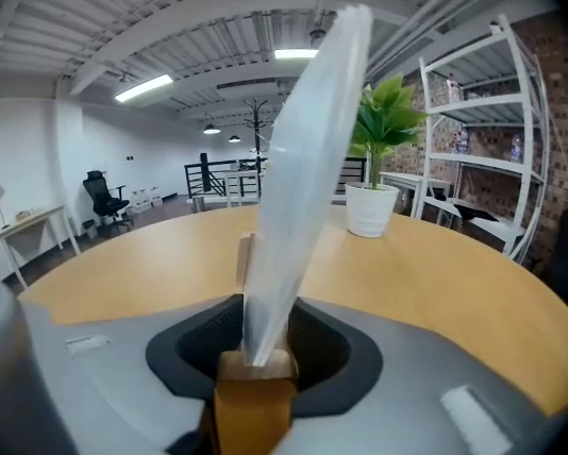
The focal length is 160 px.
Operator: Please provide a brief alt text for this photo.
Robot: Gripper holding a translucent item above a table
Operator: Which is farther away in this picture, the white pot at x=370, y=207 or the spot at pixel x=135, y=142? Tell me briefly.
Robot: It would be the spot at pixel x=135, y=142.
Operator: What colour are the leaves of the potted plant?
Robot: The leaves of the potted plant are green.
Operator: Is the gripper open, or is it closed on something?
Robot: The gripper appears to be closed on a pale, translucent item.
